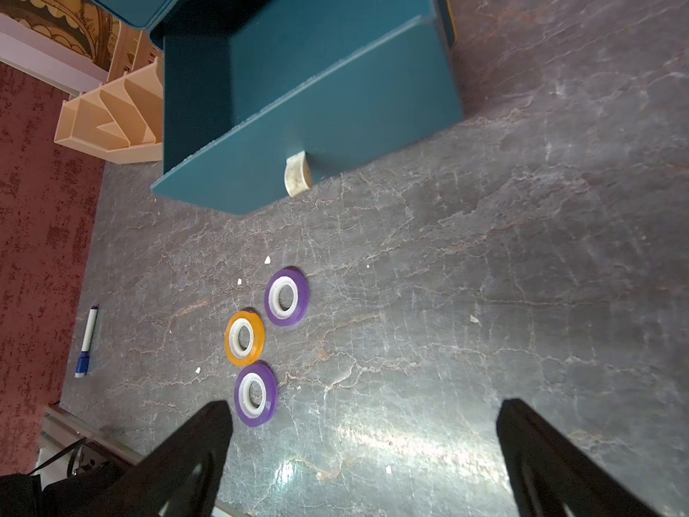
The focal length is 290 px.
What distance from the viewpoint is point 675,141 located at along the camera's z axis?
158 mm

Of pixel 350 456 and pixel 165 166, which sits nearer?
pixel 165 166

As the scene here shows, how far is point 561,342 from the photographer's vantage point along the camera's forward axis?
17.5 cm

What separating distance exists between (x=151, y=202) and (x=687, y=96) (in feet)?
2.036

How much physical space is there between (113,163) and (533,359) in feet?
2.514

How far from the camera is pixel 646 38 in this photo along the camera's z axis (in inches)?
6.73

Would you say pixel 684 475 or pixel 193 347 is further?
pixel 193 347

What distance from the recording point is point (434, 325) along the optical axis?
0.219 m

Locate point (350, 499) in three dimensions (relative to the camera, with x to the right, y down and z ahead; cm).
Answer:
(0.5, 18.1, 23.6)

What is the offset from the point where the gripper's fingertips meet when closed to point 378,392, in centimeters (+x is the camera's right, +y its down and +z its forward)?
(2.2, 5.2, 14.0)

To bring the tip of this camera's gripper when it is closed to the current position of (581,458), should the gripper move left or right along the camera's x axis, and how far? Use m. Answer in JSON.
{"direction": "right", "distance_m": 0.045}

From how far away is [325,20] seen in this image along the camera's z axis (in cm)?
21.2

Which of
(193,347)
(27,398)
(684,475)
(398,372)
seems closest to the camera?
(684,475)

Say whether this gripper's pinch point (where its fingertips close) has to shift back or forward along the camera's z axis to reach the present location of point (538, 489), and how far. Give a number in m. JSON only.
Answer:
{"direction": "back", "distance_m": 0.024}

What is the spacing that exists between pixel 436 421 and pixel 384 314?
0.082 meters

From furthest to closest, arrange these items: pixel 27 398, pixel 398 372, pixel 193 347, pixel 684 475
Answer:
1. pixel 27 398
2. pixel 193 347
3. pixel 398 372
4. pixel 684 475

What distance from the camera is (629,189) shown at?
0.546 feet

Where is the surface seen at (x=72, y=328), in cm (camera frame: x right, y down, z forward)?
(-56.2, 13.4, 63.4)

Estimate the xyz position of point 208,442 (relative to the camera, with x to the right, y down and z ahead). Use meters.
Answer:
(-0.039, 0.050, 0.087)

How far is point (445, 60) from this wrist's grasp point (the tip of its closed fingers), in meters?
0.131

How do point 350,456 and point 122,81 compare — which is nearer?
point 350,456

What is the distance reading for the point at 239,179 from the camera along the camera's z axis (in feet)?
0.614

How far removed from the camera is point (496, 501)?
18.3cm

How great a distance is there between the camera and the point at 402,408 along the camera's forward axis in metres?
0.223

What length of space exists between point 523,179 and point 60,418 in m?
0.800

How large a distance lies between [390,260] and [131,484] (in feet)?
0.671

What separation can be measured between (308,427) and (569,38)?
0.354 meters
